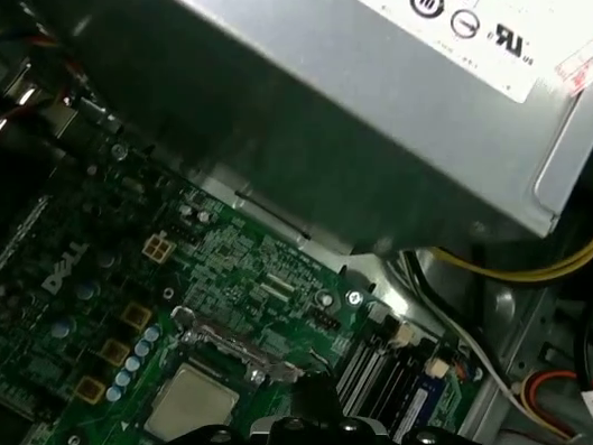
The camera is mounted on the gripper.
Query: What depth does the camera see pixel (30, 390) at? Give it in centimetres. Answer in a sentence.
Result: Pixel (30, 390) sits 19.2 cm from the camera.
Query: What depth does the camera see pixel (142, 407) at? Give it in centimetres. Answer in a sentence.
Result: Pixel (142, 407) sits 19.6 cm from the camera.
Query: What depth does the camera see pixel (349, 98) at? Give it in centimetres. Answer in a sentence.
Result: Pixel (349, 98) sits 7.8 cm from the camera.
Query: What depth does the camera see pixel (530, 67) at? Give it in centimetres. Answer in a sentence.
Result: Pixel (530, 67) sits 8.4 cm from the camera.
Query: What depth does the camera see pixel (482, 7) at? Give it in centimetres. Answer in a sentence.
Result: Pixel (482, 7) sits 8.3 cm from the camera.
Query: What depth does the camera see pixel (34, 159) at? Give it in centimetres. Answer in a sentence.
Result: Pixel (34, 159) sits 17.2 cm from the camera.
